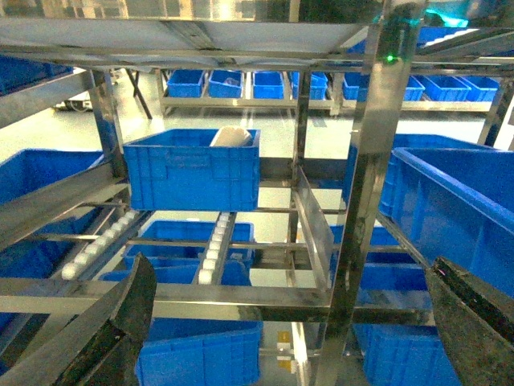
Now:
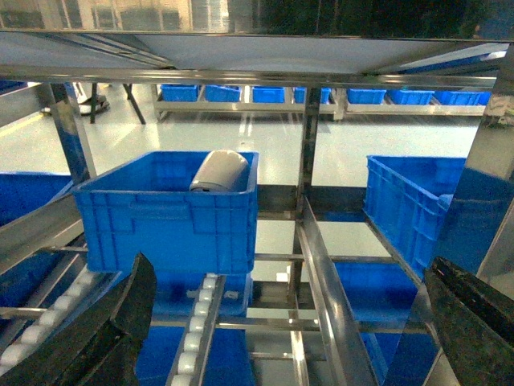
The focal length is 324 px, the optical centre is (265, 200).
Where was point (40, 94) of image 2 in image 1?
[85, 80]
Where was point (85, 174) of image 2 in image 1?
[116, 149]
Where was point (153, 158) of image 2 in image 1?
[173, 135]
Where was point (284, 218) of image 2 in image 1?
[282, 186]
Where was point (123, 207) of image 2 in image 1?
[160, 159]
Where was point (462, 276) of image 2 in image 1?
on the gripper
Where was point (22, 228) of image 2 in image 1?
[72, 185]
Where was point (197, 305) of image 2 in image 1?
[216, 229]
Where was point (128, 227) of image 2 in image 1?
[163, 175]
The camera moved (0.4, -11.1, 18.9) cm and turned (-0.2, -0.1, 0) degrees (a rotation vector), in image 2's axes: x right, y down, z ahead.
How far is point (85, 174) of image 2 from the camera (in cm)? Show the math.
Match in image 1: (116, 149)
Lens distortion: small
Corrected for the turn = (116, 149) rotated by (0.2, 0.1, 0) degrees = (117, 148)
Shift in x = 117 - 85 = 32 px
Pixels from centre = 117 - 265 = -148 px
Depth = (focal length * move right - pixels from centre * move ahead) / shift = (324 * 0.4 - (-148) * 18.9) / 32 = (129.6 - (-2797.2)) / 32 = 2926.8 / 32 = 91.5 cm
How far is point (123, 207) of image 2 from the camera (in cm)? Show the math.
Match in image 1: (160, 159)
Lens distortion: small
Corrected for the turn = (160, 159) rotated by (0.2, 0.1, 0) degrees = (161, 158)
Shift in y = 158 - 207 = -49 px
Pixels from centre = 158 - 200 = -42 px
Depth = (focal length * move down - pixels from centre * move ahead) / shift = (324 * (-11.1) - (-42) * 18.9) / (-49) = (-3596.4 - (-793.8)) / (-49) = -2802.6 / (-49) = 57.2 cm
